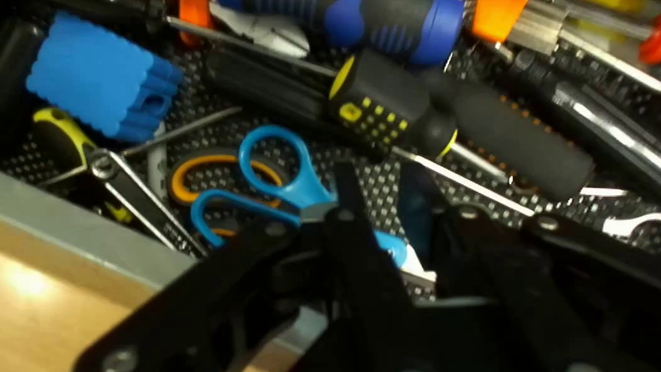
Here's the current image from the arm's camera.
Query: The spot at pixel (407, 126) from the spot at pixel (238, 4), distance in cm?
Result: 11.0 cm
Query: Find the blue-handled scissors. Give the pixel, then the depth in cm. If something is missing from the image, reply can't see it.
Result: (308, 187), 27.7 cm
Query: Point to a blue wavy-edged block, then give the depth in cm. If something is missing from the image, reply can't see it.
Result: (92, 76), 25.5 cm
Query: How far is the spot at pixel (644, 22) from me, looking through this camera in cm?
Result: 27.4 cm
